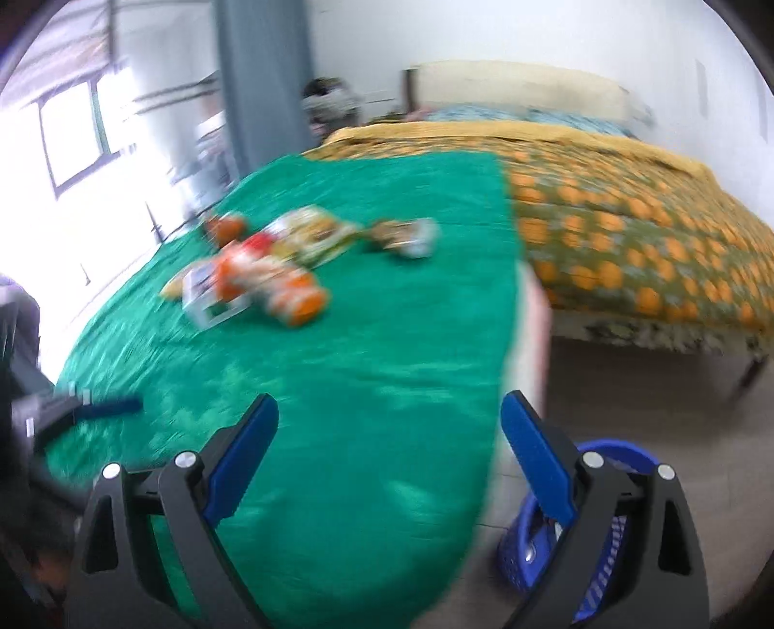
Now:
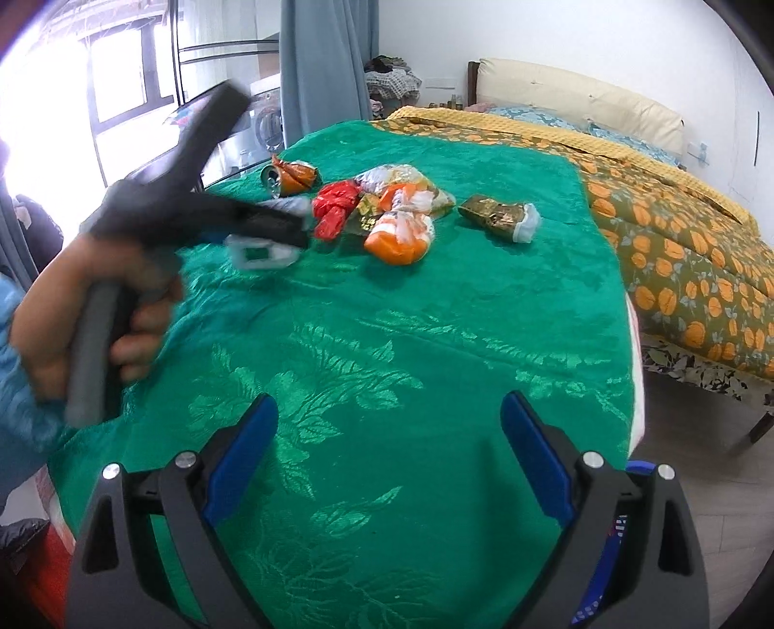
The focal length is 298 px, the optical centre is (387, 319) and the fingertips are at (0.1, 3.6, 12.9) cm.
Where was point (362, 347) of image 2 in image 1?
[262, 382]
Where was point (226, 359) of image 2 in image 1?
[171, 404]
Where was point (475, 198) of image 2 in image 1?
[381, 221]
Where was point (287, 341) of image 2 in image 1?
[211, 384]
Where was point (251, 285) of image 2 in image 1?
[189, 340]
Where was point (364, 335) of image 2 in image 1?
[265, 372]
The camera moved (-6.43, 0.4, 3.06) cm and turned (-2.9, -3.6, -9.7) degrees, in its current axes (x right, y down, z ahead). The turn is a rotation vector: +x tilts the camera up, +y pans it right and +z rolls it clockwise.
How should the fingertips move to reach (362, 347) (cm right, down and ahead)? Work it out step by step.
In image 1: (262, 382)
Lens distortion: too large to triangulate
Depth by eye ≈ 16.4 cm
Right of the camera = (x - centre x) · depth / focal length = (362 - 387) · 16.4 / 298 = -1.4 cm
Down from the camera = (y - centre y) · depth / focal length = (347 - 319) · 16.4 / 298 = 1.5 cm
Offset = (right, down, depth) - fingertips = (-1.4, 1.5, 16.4) - (0.1, 3.6, 12.9) = (-1.5, -2.1, 3.5) cm
Between the fingers? no
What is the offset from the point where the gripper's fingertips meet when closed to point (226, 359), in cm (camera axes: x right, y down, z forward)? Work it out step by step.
In image 1: (171, 404)
Lens distortion: too large to triangulate
Depth by eye ≈ 15.9 cm
Right of the camera ≈ -9.7 cm
Down from the camera ≈ 2.4 cm
Offset = (right, down, depth) - fingertips = (-9.7, 2.4, 15.9) - (0.1, 3.6, 12.9) = (-9.8, -1.2, 3.0) cm
Between the fingers? no
